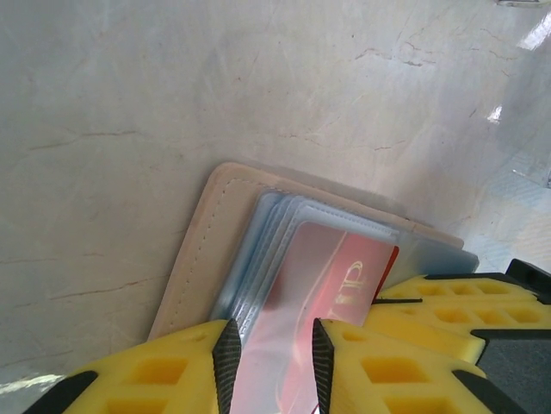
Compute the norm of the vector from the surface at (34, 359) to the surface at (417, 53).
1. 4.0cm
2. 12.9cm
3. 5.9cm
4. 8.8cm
2

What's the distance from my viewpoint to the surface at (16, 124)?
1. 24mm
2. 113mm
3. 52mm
3

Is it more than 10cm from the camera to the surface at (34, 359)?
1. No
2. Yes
1

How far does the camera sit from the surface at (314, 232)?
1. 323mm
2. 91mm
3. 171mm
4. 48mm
2

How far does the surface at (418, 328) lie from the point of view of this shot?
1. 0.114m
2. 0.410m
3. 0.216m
1

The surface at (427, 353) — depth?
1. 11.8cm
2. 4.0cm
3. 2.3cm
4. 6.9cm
4

